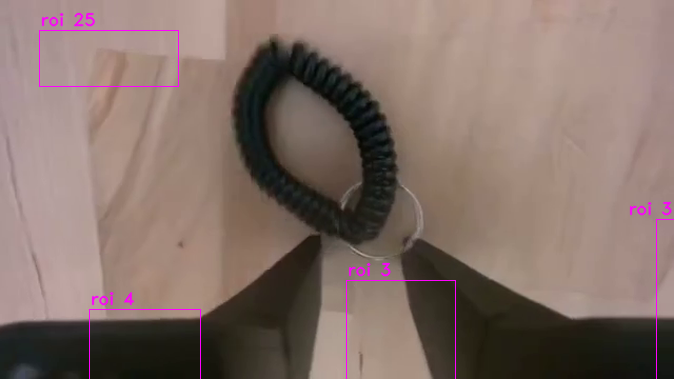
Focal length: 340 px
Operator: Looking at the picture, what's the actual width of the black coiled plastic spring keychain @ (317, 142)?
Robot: 2 inches.
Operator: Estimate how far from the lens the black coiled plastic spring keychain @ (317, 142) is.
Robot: 4 inches.
